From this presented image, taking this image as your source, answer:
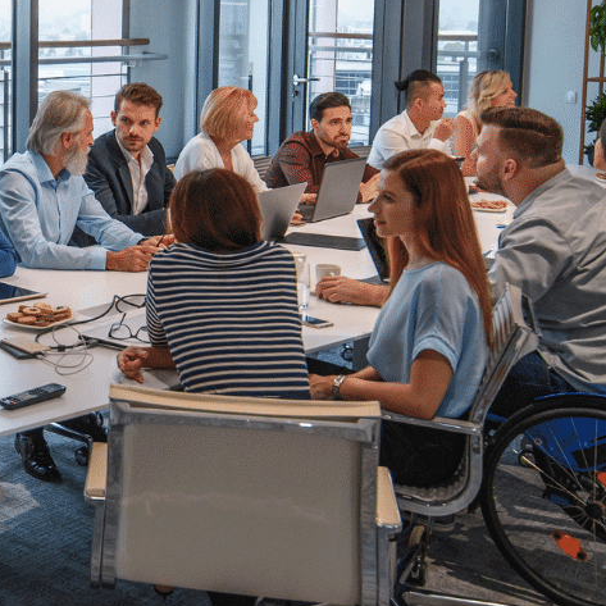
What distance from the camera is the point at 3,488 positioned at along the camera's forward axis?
157 inches

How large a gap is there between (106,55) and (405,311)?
509 centimetres

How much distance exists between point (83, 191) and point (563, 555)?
2.15m

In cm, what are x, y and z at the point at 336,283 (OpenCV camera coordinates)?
(10, -6, 364)

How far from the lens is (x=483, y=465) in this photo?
298 centimetres

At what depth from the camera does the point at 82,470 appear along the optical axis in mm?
4163

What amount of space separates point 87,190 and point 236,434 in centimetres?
264

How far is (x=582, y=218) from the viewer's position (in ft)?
10.8

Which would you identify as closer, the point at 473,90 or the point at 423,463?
the point at 423,463

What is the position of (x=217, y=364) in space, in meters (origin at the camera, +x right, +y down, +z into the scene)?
(-0.18, 0.13, 2.51)

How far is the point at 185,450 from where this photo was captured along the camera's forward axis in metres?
2.05

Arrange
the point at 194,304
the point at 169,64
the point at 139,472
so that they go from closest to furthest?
the point at 139,472 < the point at 194,304 < the point at 169,64

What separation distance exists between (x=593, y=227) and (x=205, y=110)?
2.12 meters

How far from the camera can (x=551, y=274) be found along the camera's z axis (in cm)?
329

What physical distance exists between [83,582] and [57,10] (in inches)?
178

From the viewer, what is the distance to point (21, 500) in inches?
153

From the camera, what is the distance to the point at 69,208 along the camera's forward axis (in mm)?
4291

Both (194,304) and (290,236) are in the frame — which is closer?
(194,304)

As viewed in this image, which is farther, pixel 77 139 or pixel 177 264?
pixel 77 139

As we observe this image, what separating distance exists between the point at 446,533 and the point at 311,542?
1.71 meters

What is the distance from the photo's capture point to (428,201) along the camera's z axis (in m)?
2.64

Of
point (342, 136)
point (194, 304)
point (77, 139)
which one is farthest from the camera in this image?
point (342, 136)

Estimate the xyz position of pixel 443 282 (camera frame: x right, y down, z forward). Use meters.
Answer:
(0.31, -0.05, 2.62)
